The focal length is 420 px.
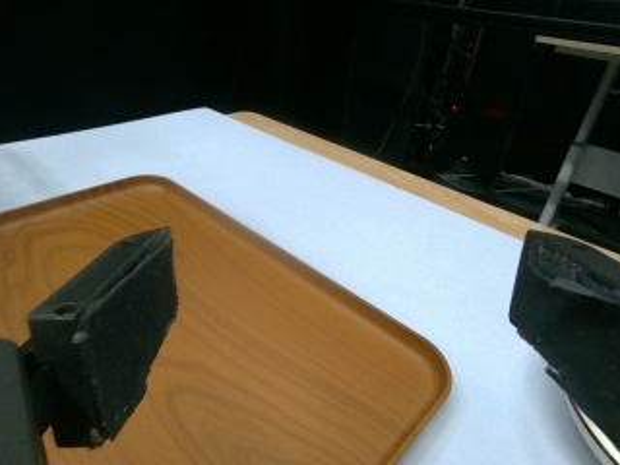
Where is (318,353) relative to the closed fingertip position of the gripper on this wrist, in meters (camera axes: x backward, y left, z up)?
(-0.170, 0.001, -0.075)

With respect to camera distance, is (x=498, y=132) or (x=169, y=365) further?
(x=498, y=132)

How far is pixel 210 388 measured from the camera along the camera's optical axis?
25.1 cm

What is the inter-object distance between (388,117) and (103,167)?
132.7 centimetres

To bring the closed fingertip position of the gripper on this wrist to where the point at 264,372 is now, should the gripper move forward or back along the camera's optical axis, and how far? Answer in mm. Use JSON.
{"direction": "forward", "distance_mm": 152}

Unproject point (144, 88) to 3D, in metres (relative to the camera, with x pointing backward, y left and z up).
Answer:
(-1.108, 0.441, 0.384)

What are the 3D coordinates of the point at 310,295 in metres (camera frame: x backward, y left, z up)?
(-0.331, -0.001, -0.049)

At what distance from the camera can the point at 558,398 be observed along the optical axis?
27.3 centimetres

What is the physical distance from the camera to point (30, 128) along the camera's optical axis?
879 millimetres

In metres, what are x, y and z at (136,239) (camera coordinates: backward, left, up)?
(-0.086, 0.036, -0.001)

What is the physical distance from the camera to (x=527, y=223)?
1.702 feet

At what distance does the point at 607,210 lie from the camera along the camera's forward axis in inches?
78.33

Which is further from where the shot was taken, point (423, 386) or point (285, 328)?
point (285, 328)

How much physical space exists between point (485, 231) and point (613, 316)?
40.6 centimetres

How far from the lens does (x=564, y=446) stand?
0.24 m

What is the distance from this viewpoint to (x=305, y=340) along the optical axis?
0.29 m

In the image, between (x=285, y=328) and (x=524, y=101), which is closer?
(x=285, y=328)

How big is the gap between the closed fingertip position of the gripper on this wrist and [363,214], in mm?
351

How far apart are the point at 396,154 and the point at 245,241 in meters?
1.43

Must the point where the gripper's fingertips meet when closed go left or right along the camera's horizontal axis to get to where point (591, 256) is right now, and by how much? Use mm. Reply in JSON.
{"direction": "right", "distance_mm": 47}

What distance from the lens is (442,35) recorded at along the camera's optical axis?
1987mm

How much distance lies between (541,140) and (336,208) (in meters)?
1.97

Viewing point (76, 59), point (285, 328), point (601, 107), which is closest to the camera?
point (285, 328)

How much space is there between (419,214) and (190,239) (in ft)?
0.81

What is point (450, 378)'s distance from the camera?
261 mm

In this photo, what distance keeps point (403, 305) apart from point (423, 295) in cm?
2.3

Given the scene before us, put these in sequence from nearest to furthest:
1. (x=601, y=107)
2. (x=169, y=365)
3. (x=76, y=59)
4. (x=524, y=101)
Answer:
(x=169, y=365) → (x=76, y=59) → (x=601, y=107) → (x=524, y=101)
